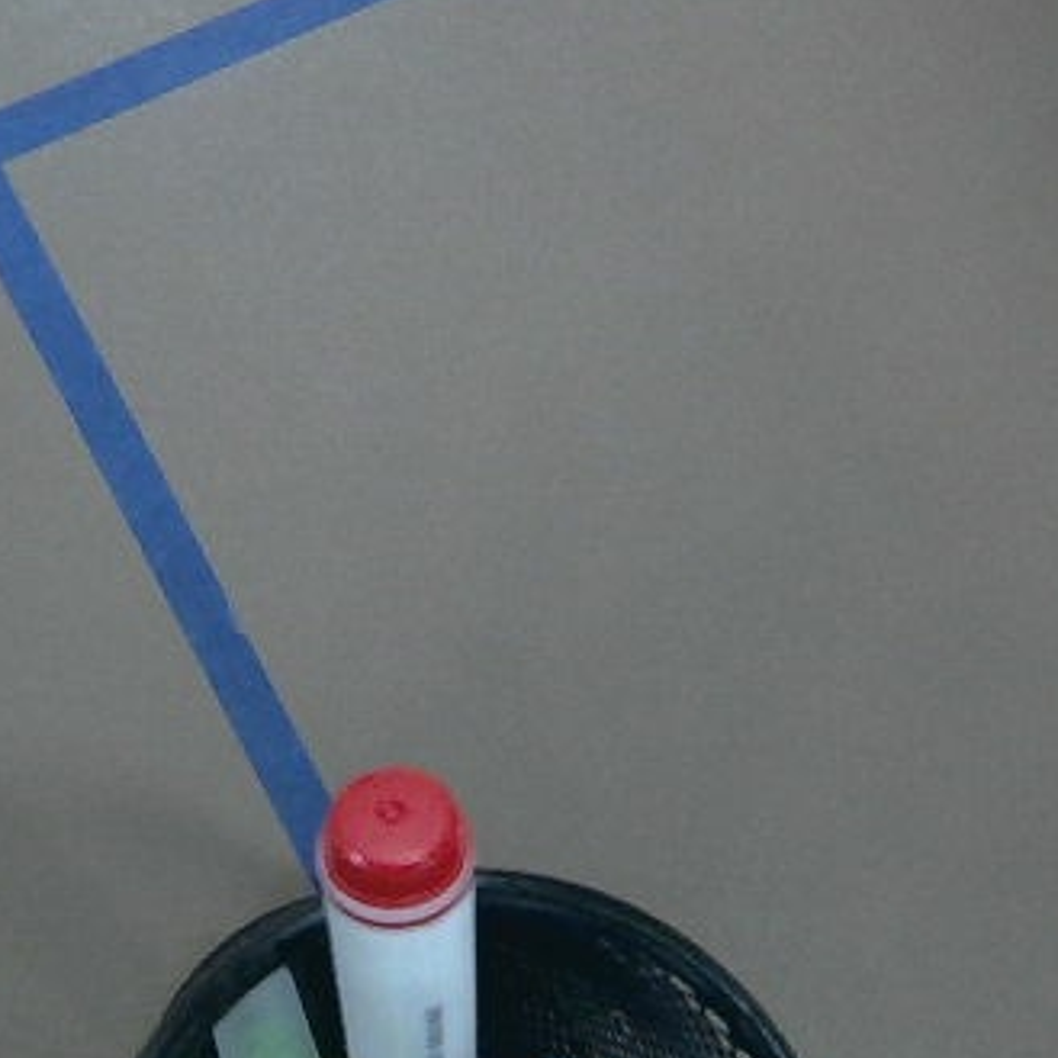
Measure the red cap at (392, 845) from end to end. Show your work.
Actual span ≈ 1.5 cm
Opposite edges: (319, 845), (471, 845)
Span in the image = 471 − 319 = 152 px
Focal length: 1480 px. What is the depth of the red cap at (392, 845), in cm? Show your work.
Depth = focal length × actual span / span in the image = 1480 × 1.5 / 152 = 14.6 cm
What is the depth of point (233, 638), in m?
0.272
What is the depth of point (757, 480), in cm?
29.1
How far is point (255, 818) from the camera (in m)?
0.267
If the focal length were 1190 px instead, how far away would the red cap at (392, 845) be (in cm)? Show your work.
Depth = focal length × actual span / span in the image = 1190 × 1.5 / 152 = 11.7 cm
